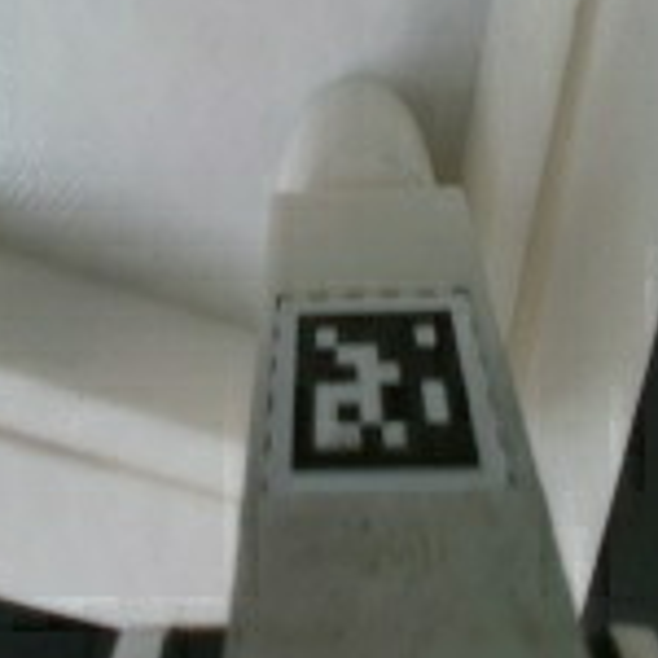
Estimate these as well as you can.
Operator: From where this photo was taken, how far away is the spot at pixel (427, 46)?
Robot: 13.2 cm
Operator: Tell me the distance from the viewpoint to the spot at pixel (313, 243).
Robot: 9.7 cm
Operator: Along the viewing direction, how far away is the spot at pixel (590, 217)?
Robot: 11.3 cm
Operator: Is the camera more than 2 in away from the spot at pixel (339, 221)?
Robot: Yes
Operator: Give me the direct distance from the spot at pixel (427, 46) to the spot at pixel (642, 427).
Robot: 7.1 cm
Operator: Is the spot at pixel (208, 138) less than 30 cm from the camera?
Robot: Yes
